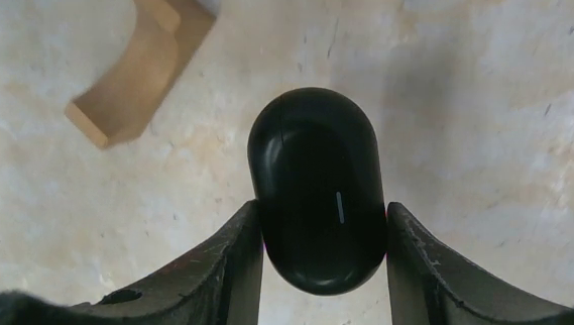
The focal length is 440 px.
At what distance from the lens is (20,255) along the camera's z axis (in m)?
0.290

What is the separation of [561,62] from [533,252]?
0.077 m

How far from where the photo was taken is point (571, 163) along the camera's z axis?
0.153 meters

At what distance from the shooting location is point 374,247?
133 millimetres

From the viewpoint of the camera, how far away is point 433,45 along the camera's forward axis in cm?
16.1

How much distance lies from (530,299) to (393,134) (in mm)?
112

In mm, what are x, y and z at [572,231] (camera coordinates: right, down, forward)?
(112, 27, 159)

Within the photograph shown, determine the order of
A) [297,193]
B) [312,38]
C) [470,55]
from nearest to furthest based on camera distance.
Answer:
[297,193] < [470,55] < [312,38]

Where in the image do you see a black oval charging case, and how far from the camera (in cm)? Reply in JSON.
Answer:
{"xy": [318, 189], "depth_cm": 12.6}

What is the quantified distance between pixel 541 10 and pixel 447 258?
106 mm

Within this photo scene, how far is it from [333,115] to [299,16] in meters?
0.071

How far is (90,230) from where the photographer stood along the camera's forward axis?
26.0 centimetres

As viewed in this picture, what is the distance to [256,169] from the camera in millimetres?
131

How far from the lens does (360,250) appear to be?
5.14 inches

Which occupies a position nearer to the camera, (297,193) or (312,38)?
(297,193)

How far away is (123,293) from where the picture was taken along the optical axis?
0.080m

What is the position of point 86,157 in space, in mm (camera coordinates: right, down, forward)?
(-105, -3, 245)

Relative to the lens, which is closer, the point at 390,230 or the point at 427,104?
the point at 390,230
